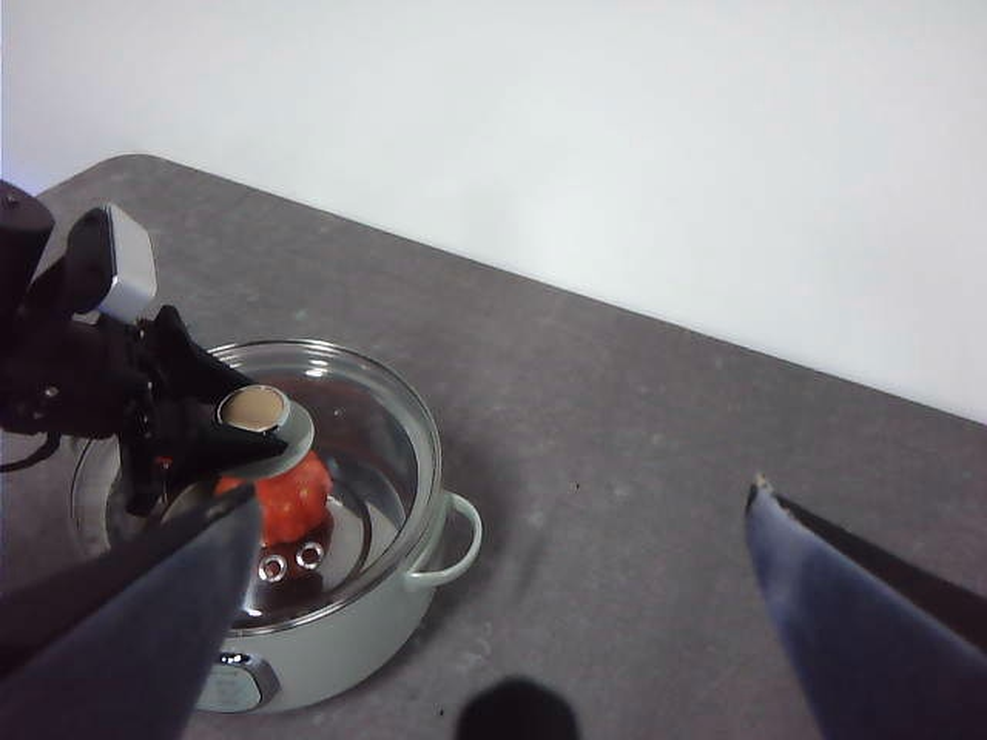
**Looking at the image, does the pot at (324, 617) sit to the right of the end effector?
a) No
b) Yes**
a

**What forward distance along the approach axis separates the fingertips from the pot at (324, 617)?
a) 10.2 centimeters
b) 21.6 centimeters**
b

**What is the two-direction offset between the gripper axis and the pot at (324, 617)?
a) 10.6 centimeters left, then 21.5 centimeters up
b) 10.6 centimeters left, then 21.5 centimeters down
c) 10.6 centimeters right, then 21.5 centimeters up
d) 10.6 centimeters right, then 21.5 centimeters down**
b

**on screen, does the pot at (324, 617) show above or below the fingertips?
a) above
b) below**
b

